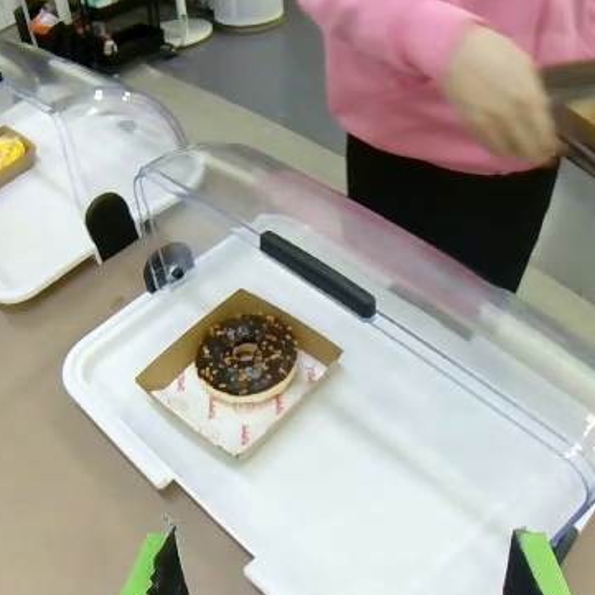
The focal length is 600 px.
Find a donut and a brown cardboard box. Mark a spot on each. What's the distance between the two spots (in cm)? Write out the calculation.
Donut: pixel (249, 351), depth ≈ 53.7 cm
Brown cardboard box: pixel (163, 368), depth ≈ 53.3 cm
Offset across the image ≈ 8.1 cm
Depth offset = 53.7 − 53.3 = 0.4 cm
Straight-line distance = √(offset across the image² + depth offset²) = √(8.1² + 0.4²) = 8.1 cm
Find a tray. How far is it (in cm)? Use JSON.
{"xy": [361, 515], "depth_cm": 47.4}
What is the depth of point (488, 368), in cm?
33.9
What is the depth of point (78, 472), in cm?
49.9
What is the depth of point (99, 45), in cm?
249.6
